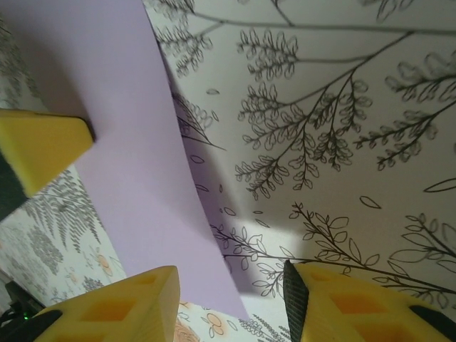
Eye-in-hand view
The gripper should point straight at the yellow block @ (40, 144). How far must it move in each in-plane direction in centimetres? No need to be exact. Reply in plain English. You'd go 8 cm left and 3 cm up.
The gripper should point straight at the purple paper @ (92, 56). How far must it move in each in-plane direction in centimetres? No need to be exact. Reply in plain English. You'd go 6 cm left and 7 cm up.
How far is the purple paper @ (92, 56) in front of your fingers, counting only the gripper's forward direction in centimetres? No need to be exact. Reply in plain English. The purple paper @ (92, 56): 6 cm.
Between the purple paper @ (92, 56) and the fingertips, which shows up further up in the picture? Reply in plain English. The purple paper @ (92, 56) is further up in the picture.
